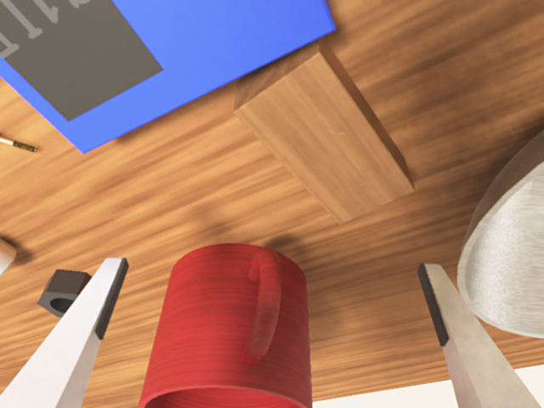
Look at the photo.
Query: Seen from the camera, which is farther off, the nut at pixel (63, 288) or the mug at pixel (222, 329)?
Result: The nut
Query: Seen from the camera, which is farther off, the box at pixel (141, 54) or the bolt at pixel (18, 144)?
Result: The bolt
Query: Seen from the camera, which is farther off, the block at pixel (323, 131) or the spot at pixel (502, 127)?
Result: The spot at pixel (502, 127)
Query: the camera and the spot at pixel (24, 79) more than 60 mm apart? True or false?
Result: True
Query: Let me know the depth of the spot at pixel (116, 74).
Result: Roughly 13 cm
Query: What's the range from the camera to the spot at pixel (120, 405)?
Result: Roughly 44 cm
